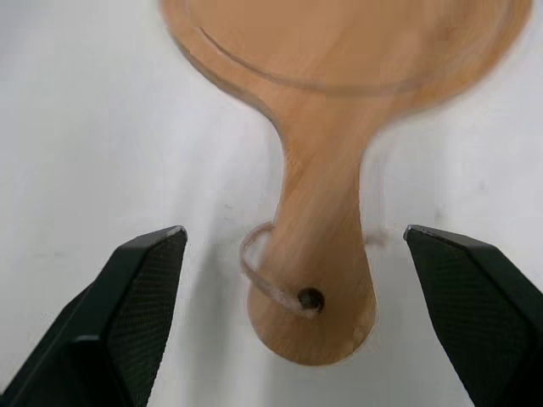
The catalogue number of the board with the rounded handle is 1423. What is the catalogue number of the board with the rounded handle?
The board's catalogue number is 1423.
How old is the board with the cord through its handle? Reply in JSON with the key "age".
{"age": "can't tell from the photo"}
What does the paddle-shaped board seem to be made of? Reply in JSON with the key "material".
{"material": "wood"}
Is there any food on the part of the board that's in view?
No, there isn't.
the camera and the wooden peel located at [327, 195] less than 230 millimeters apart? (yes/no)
Yes
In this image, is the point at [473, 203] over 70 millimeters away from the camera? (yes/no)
Yes
